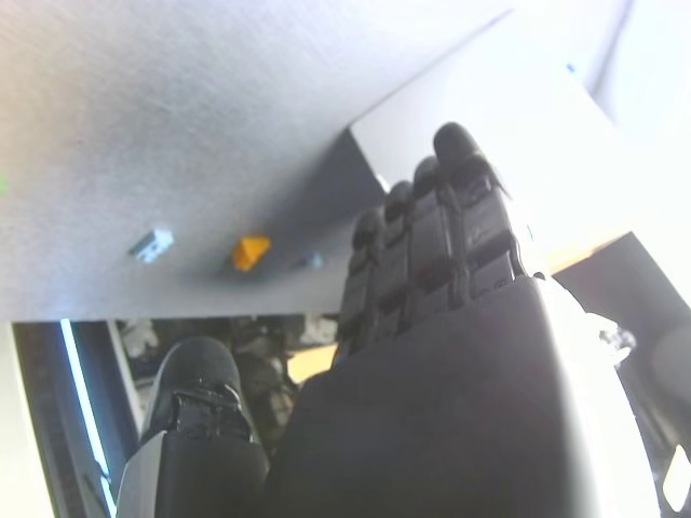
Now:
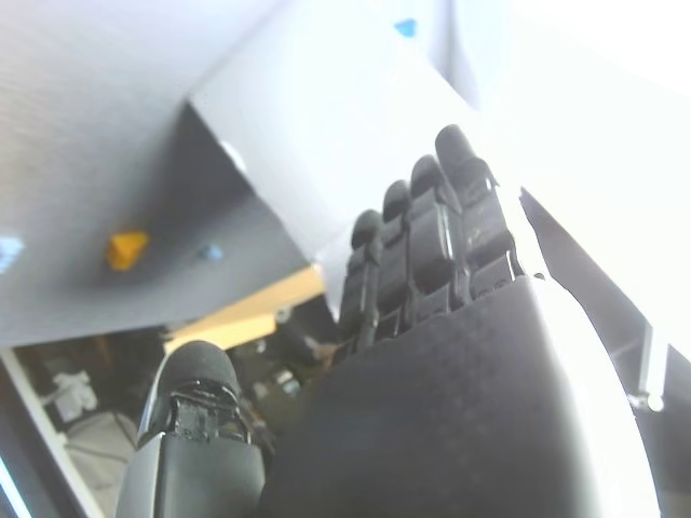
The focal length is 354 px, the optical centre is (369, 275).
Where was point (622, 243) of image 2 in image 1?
out of view
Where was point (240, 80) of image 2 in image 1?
[405, 116]
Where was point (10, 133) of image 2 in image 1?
[196, 144]
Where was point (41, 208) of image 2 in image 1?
[197, 210]
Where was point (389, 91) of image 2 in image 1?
[570, 148]
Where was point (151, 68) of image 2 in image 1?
[328, 97]
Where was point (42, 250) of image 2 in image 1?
[185, 245]
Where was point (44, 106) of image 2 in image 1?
[231, 123]
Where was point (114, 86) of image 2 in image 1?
[293, 111]
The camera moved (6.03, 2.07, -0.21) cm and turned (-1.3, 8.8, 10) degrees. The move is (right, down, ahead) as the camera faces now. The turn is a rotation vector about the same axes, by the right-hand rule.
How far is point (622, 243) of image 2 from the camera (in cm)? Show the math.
In image 1: out of view, so can't triangulate
Depth by eye: about 48.1 cm
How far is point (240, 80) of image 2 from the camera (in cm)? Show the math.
In image 1: (405, 116)
Lens distortion: small
With the camera's turn undone = (405, 116) rotated by (1.3, -8.8, -10) degrees = (322, 107)
Parallax in x = 322 - 240 = 82 px
Pixels from centre = 322 - 369 = -47 px
Depth = (focal length * move right - pixels from centre * move ahead) / parallax = (354 * 6.03 - (-47) * (-0.21)) / 82 = (2134.62 - 9.87) / 82 = 2124.75 / 82 = 25.9 cm
